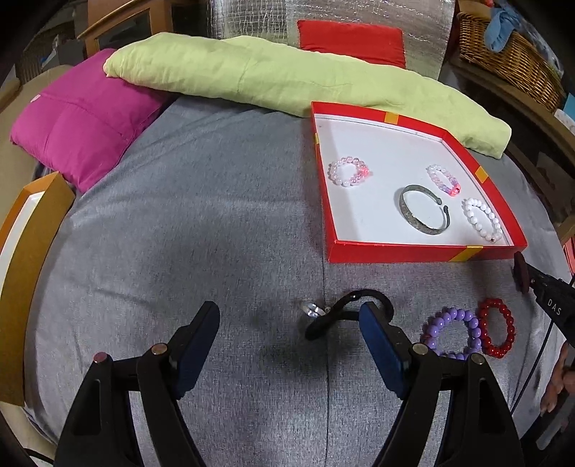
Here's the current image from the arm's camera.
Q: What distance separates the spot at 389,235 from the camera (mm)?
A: Roughly 182 mm.
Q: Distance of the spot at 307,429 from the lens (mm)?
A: Roughly 103 mm.
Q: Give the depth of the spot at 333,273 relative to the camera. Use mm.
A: Roughly 165 mm.
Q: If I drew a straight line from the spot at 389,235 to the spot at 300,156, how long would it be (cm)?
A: Roughly 14.3 cm.
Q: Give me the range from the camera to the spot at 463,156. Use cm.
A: Roughly 26.0 cm.
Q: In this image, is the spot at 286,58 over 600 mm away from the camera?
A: No.
